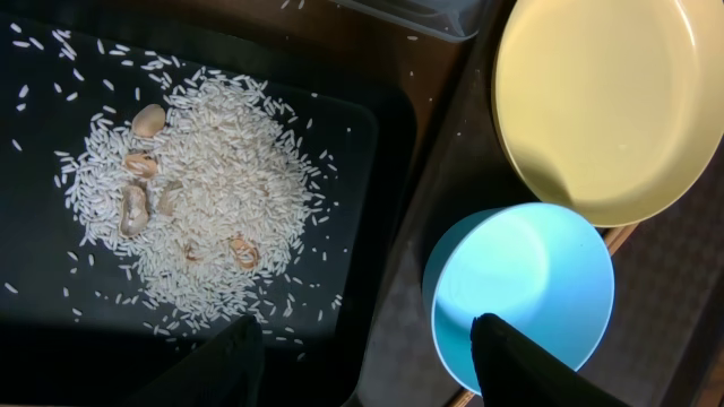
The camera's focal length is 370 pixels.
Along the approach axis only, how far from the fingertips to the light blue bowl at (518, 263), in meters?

0.142

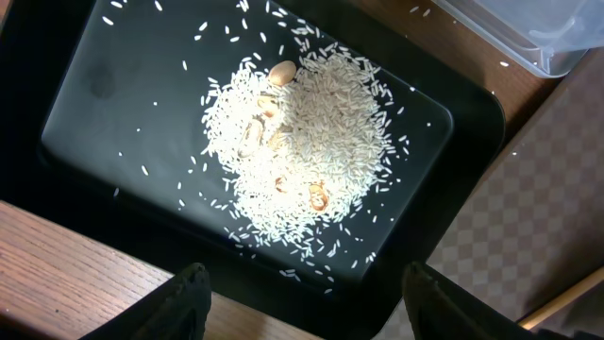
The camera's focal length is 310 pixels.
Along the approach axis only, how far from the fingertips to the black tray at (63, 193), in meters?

0.101

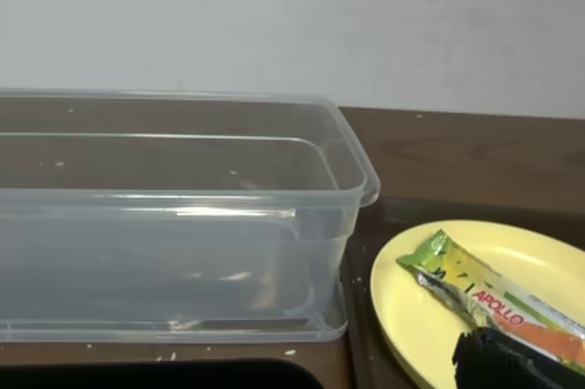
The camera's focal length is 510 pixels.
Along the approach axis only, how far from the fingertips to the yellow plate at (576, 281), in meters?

0.207

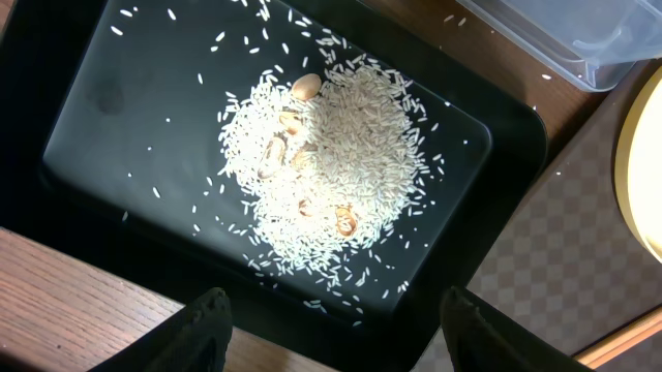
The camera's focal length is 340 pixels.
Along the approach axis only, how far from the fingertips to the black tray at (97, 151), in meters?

0.121

